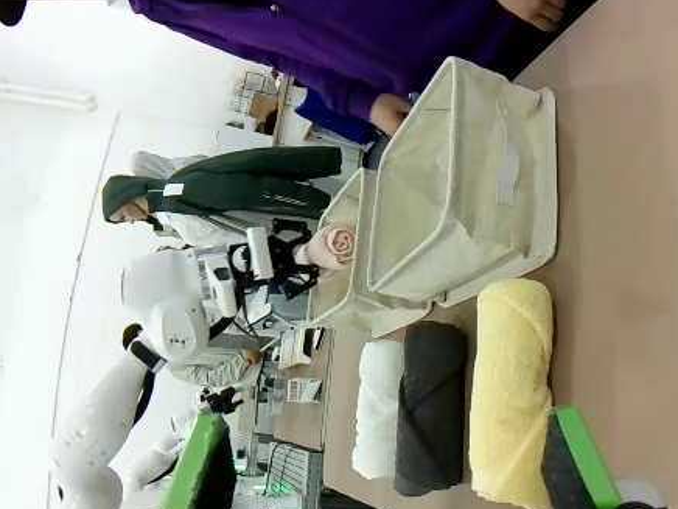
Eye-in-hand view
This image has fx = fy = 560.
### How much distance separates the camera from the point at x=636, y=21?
0.478 m

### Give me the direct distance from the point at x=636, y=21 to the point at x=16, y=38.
6.000 m

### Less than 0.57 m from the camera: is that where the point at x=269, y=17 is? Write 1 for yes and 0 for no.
0

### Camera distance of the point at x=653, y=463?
0.369 m

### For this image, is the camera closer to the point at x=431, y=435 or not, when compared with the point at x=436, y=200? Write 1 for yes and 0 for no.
1

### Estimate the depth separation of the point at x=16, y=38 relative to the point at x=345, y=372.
3.606 m

